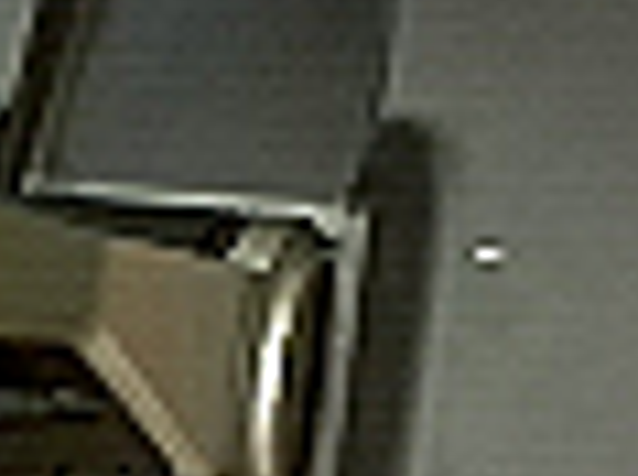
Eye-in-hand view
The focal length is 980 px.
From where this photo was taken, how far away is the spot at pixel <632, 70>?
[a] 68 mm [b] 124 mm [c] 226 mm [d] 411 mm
[d]
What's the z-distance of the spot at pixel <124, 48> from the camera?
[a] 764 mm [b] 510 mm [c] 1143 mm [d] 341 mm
[b]
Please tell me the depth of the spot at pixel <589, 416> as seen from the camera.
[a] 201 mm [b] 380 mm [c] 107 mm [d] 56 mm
[b]
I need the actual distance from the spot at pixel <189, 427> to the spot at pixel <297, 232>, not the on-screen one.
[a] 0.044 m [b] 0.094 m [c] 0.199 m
[b]
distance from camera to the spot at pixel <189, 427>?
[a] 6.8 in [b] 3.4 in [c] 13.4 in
[c]
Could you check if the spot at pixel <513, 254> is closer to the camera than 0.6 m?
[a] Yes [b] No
[a]
